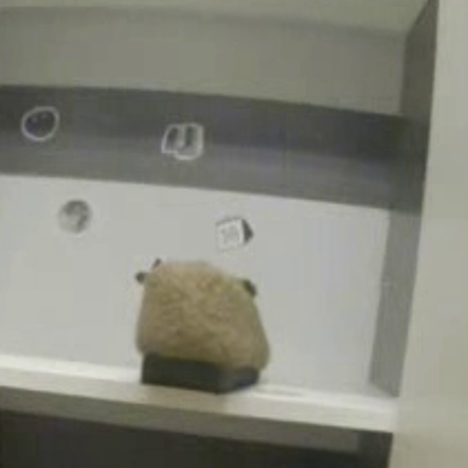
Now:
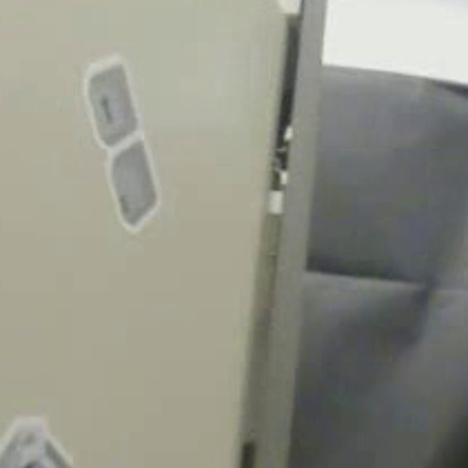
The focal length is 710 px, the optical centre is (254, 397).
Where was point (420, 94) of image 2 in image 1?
out of view
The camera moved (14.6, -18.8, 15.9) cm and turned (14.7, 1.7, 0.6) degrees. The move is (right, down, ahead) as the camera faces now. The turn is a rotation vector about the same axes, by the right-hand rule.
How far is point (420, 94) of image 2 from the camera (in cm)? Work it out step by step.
Same point in image 1: out of view, so can't triangulate
Depth by eye ~ 100.2 cm
